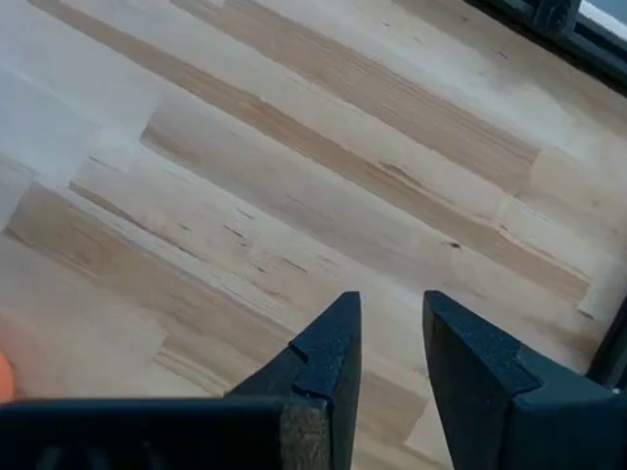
* **true distance the spot at pixel column 150, row 165 to the spot at pixel column 404, row 31:** 0.184 m
* **the spot at pixel column 491, row 205 depth:** 0.271 m
* **estimated depth of the spot at pixel column 596, row 204:** 0.268 m
* **the spot at pixel column 404, row 31 depth value:** 0.273 m
* **the spot at pixel column 576, row 313 depth estimate:** 0.269 m
* **point-to-point distance the spot at pixel column 596, row 204–the spot at pixel column 567, row 208:** 0.021 m
* **the spot at pixel column 140, row 136 z distance from camera:** 0.280 m
* **the spot at pixel column 491, row 205–the spot at pixel column 140, row 136 distance:** 0.231 m
